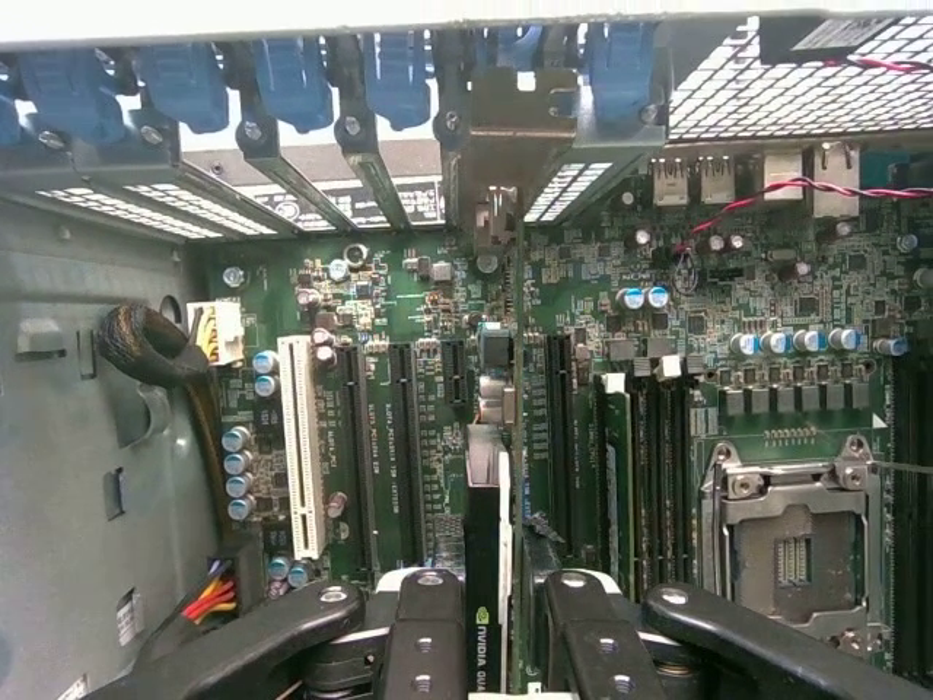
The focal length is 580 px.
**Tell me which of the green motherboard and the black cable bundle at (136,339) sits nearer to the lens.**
The black cable bundle

